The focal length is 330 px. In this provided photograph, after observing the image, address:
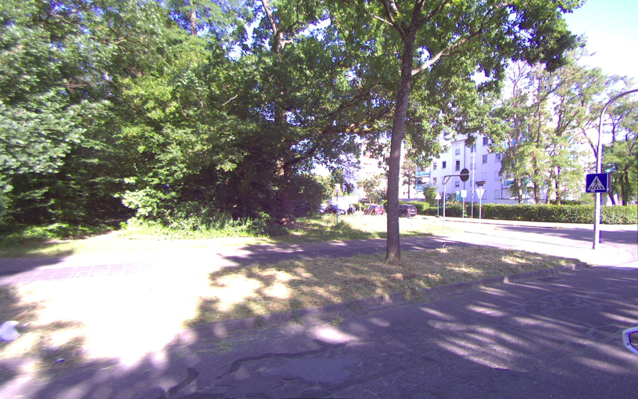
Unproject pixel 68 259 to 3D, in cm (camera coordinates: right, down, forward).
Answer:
(-578, 127, 748)

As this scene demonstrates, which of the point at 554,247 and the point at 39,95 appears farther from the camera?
the point at 554,247

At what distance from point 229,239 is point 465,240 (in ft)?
29.6

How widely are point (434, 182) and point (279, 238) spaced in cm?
5543

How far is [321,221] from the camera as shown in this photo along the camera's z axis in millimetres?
20850

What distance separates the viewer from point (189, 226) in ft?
43.6

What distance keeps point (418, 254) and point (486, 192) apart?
49244 millimetres

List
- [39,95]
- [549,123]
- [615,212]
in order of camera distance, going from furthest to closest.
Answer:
[549,123] > [615,212] > [39,95]

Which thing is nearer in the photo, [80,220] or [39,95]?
[39,95]

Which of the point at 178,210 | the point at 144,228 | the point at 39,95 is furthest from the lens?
the point at 178,210

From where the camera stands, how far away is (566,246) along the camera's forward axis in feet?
40.7

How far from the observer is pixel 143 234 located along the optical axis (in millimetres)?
11889

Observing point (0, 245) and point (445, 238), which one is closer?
point (0, 245)

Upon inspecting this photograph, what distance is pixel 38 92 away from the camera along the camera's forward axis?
9498 mm

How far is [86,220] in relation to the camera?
17502mm

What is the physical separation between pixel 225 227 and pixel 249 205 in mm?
2740

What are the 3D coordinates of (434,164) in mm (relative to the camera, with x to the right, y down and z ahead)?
(21476, -6769, 61920)

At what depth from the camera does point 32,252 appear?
27.1ft

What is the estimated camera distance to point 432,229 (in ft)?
53.0

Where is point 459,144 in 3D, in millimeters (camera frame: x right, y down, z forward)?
(24163, -9743, 57467)

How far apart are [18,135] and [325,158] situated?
11.4 meters

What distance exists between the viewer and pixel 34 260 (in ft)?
23.8

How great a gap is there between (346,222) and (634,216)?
27614 mm
